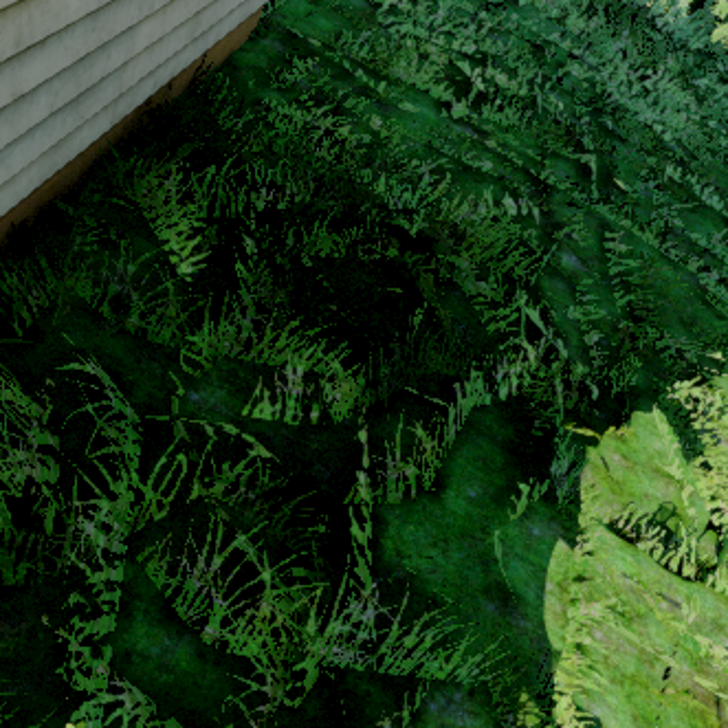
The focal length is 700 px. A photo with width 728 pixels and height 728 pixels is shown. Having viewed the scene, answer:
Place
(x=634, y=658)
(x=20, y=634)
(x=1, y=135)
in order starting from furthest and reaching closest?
(x=634, y=658) > (x=1, y=135) > (x=20, y=634)

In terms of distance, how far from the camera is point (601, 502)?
490cm

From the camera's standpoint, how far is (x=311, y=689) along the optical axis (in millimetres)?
3242

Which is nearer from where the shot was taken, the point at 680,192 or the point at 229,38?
the point at 229,38

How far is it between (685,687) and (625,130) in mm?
6884

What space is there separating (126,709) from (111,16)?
3.27 meters

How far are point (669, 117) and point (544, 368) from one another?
6.22 meters

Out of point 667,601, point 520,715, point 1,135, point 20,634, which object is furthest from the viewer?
point 667,601

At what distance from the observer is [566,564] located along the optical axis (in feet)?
14.6

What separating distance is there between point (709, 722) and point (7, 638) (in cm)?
362

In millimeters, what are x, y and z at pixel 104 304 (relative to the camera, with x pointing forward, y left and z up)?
(3849, 1514, 346)

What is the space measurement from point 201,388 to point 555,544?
2272 millimetres

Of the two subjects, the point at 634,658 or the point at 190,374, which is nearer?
the point at 190,374

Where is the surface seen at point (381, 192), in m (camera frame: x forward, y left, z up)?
(5.45, -0.09, 1.33)

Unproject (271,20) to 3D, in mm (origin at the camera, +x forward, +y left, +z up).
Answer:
(7050, 991, 3586)

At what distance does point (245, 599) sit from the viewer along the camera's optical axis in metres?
3.32

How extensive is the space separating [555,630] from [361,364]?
1.81 metres

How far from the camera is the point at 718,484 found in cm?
559

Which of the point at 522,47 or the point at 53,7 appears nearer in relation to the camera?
the point at 53,7

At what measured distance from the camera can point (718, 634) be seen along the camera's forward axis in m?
4.68

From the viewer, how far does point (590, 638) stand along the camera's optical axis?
13.5 feet

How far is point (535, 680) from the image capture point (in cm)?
386

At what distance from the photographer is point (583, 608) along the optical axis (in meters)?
4.18
